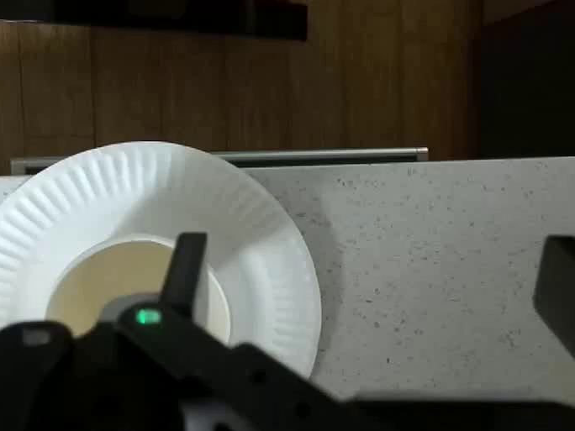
camera range to the surface at (317,24) ... 130 centimetres.
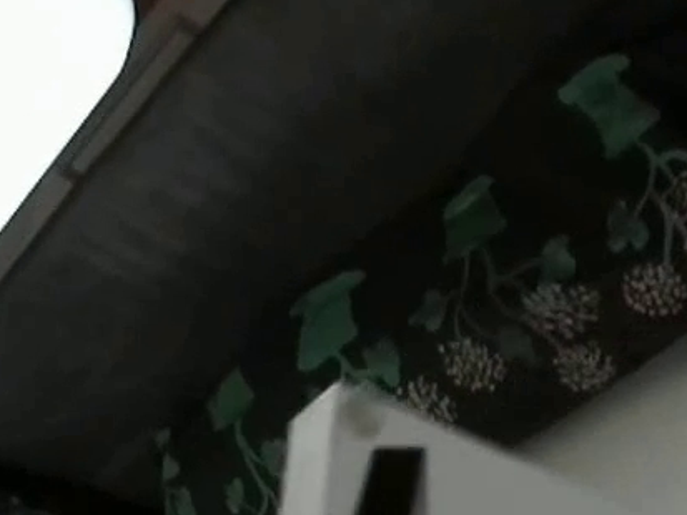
camera range to the surface at (561,361) ... 127 centimetres.
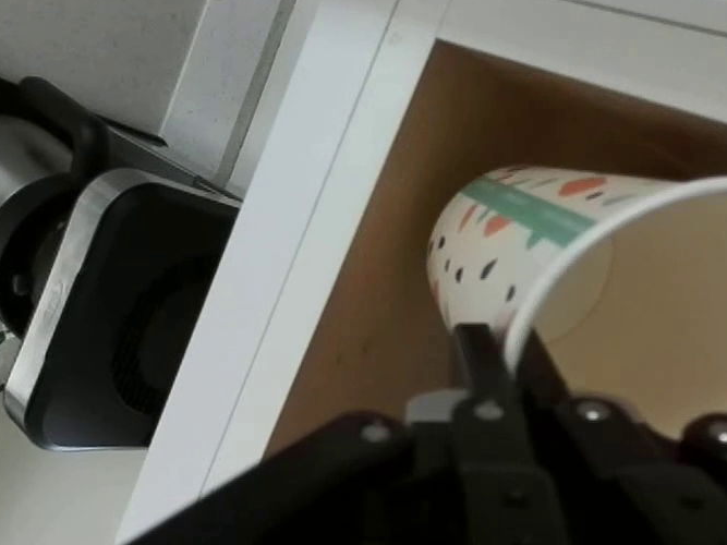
camera range to the surface at (106,259) ... 44 centimetres.
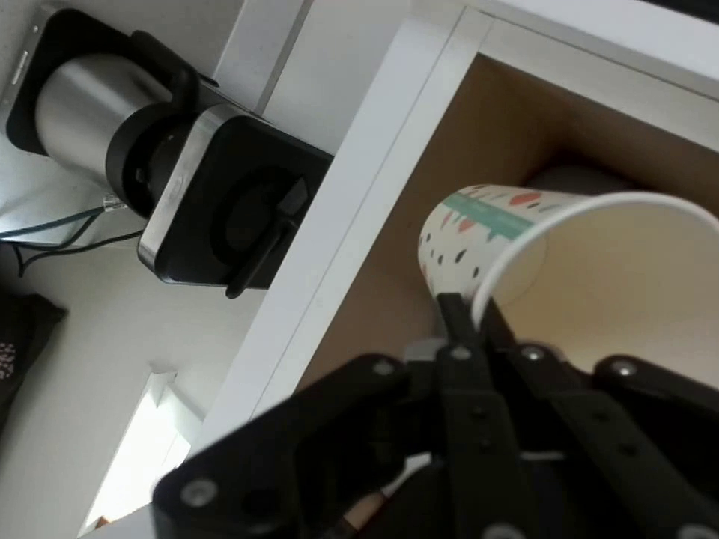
camera range to the surface at (237,52) ... 82 centimetres.
